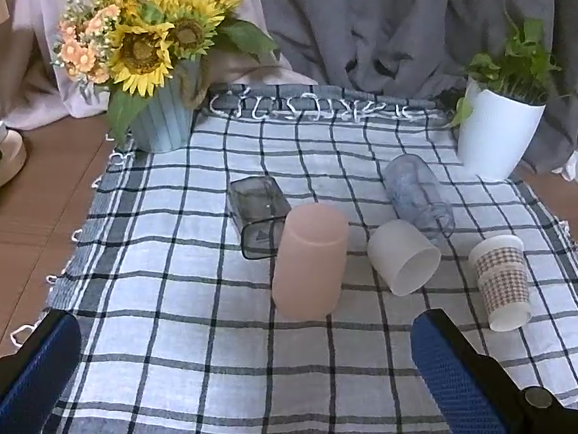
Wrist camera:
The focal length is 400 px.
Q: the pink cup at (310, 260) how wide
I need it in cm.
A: 6.4 cm
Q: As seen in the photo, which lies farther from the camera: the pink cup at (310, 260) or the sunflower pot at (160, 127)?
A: the sunflower pot
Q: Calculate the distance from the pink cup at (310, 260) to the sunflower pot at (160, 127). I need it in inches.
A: 14.0 in
